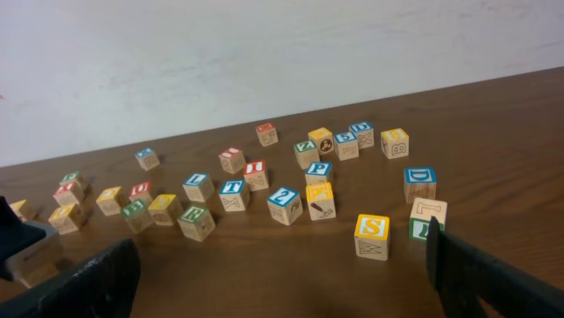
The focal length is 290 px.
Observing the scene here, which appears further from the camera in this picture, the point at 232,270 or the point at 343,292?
the point at 232,270

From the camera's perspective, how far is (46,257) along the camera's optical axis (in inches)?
9.38

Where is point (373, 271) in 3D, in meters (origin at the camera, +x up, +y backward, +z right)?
(-0.107, -0.269, 0.089)

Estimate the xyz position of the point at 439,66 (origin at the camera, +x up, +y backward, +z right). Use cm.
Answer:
(17.9, -55.9, 31.5)

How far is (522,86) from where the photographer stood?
517 millimetres

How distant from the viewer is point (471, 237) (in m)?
0.277

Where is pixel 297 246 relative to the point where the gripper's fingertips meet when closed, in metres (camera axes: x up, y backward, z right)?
(-0.063, -0.220, 0.020)

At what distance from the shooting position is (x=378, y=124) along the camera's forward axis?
1.664 feet

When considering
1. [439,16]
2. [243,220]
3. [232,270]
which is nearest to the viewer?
[232,270]

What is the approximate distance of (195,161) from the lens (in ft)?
1.760

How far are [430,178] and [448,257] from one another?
0.257 m

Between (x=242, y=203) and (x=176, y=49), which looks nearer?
(x=242, y=203)

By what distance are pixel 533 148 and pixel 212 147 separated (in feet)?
1.652

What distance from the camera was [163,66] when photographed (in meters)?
0.586

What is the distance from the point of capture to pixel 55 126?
67.2 centimetres

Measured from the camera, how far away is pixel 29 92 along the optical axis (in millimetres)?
631

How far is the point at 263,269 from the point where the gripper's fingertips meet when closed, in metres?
0.219

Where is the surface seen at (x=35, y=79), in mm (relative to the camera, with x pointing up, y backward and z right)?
(169, -616, -530)

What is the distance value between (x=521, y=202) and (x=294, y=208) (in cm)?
24.2

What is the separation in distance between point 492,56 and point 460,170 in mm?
330

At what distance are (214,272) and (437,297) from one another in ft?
0.703

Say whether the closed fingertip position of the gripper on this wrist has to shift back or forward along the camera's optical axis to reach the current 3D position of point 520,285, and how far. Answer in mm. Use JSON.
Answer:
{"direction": "back", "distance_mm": 33}

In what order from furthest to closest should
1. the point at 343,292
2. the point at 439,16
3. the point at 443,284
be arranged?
the point at 439,16 > the point at 343,292 > the point at 443,284

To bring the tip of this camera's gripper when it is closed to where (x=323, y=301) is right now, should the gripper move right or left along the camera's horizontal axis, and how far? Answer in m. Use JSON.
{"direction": "right", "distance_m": 0.040}

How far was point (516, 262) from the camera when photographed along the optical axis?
247mm

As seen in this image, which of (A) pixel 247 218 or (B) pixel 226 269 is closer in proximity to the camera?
(B) pixel 226 269

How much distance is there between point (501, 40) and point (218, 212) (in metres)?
0.597
